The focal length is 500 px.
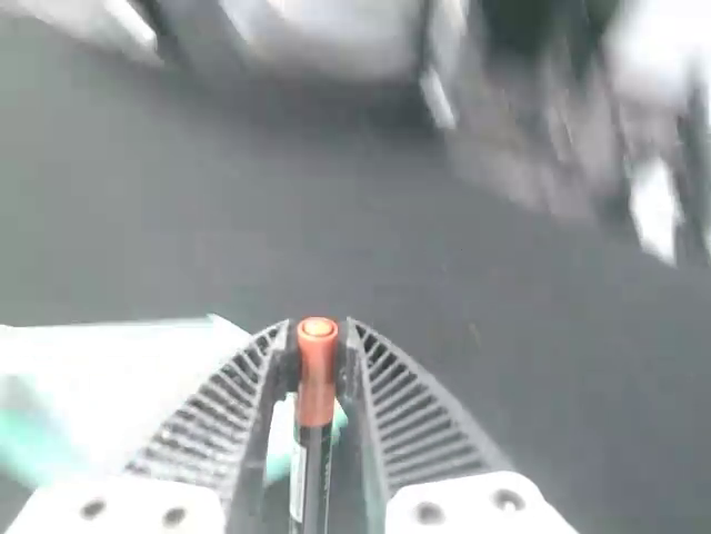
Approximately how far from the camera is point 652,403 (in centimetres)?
38.7

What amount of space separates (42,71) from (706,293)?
720mm

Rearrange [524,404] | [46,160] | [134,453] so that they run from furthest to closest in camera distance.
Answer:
[46,160] > [524,404] > [134,453]

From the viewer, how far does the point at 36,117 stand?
0.545 meters

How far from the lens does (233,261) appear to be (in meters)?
0.452

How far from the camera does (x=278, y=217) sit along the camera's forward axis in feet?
1.565

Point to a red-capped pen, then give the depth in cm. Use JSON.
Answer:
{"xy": [317, 384], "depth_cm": 13.0}

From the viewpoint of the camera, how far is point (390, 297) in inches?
17.09

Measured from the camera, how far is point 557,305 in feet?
1.410

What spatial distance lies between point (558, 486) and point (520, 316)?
0.429 feet

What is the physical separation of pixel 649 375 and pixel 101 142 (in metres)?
0.551

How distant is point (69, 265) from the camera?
0.451m

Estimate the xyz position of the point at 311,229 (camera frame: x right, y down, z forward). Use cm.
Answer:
(-3.4, -2.9, 47.0)

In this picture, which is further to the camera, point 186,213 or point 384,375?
point 186,213

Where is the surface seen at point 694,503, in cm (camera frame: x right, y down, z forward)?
(24.3, 17.0, 35.1)

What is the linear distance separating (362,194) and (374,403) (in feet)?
1.311

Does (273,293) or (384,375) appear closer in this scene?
(384,375)

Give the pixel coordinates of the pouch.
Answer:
(94,379)

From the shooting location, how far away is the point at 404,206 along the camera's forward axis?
0.484 m
